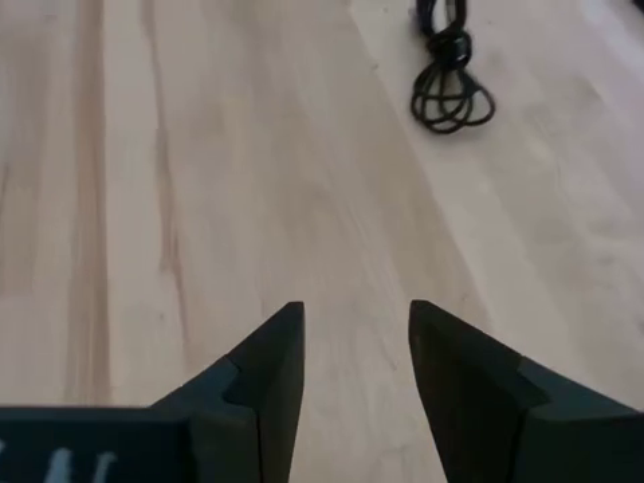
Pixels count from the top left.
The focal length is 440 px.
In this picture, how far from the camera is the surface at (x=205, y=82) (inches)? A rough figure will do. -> 15
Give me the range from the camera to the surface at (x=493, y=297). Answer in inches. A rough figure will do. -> 11
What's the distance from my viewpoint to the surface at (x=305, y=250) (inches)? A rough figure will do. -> 12
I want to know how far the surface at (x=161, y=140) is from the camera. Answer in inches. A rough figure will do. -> 13
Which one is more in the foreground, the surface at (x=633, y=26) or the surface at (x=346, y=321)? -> surface at (x=346, y=321)
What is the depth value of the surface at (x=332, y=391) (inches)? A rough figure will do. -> 10
